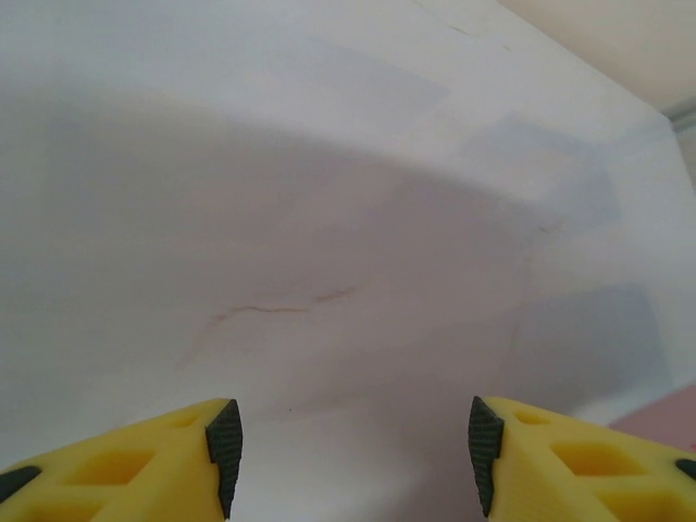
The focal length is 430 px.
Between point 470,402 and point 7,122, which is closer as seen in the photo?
point 7,122

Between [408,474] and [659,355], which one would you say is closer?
[408,474]

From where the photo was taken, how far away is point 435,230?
25.0 centimetres

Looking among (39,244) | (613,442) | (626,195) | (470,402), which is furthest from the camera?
(626,195)

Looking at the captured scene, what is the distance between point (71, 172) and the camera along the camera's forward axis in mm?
146

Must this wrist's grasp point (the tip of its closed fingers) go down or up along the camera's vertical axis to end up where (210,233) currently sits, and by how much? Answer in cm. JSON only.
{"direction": "up", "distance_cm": 4.6}

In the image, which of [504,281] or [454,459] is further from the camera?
[504,281]

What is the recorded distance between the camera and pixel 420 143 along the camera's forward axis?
0.266 m

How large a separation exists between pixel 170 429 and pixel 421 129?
0.779 feet

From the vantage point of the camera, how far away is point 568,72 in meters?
0.451

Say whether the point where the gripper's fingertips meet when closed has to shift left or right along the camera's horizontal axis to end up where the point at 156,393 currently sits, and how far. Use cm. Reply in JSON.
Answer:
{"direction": "left", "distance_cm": 6.6}

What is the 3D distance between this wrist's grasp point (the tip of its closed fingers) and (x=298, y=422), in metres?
0.083

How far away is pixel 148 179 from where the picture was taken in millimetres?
161

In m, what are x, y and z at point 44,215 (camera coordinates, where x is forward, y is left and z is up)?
(0.137, 0.099, 0.014)

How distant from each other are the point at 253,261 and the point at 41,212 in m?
0.074

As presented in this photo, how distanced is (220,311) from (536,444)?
0.404ft

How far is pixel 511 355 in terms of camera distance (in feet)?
0.850

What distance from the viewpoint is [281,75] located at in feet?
0.703

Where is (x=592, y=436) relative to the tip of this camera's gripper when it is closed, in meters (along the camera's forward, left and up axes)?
(-0.022, -0.039, 0.005)

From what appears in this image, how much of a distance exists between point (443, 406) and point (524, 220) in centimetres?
16.4

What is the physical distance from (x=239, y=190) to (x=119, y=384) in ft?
0.288

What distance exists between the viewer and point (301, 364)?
0.577 feet

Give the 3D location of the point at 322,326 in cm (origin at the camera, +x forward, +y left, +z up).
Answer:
(18.7, 1.1, -2.9)

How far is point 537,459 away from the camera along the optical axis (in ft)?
0.211

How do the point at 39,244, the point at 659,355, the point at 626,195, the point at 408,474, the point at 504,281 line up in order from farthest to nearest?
the point at 626,195
the point at 659,355
the point at 504,281
the point at 408,474
the point at 39,244

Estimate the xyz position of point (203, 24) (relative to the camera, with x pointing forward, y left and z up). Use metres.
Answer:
(0.195, 0.067, 0.109)

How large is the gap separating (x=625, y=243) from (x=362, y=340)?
344 mm
